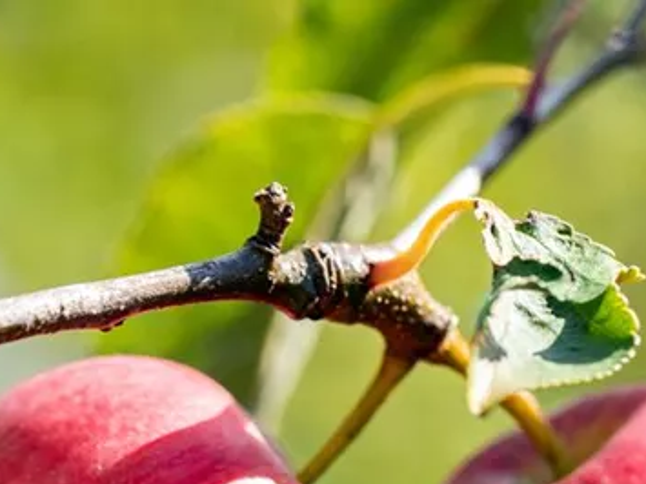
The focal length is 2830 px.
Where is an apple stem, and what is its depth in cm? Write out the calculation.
Location: (514, 408)
Endpoints: (443, 341), (574, 466)
Apparent span = sqrt((574 - 443)^2 + (466 - 341)^2) = 181 px
Actual span: about 2.6 cm
Distance from the camera = focal length * actual span / apparent span = 2830 * 2.6 / 181 = 40.7 cm
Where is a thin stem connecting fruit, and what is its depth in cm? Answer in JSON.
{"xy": [359, 415], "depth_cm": 39.9}
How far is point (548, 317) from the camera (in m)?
0.330
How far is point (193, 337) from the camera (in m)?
0.429
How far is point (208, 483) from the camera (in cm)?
36.4
